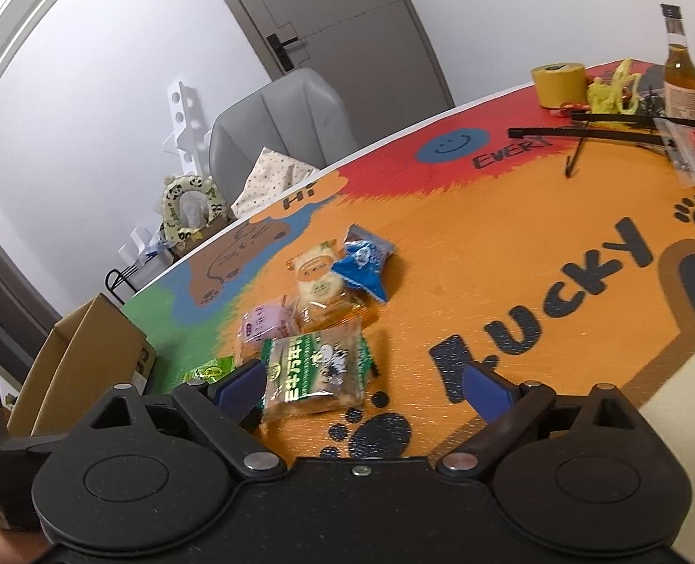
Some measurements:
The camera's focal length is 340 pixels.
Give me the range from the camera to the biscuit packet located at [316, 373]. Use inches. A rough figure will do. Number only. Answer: 8
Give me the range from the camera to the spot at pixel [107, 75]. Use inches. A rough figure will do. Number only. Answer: 52
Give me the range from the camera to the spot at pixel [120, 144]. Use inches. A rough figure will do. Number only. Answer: 63
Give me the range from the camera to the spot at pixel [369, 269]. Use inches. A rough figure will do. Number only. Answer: 9
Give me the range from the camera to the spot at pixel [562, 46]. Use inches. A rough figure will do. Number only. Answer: 25
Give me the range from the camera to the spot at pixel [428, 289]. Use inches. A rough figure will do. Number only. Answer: 9
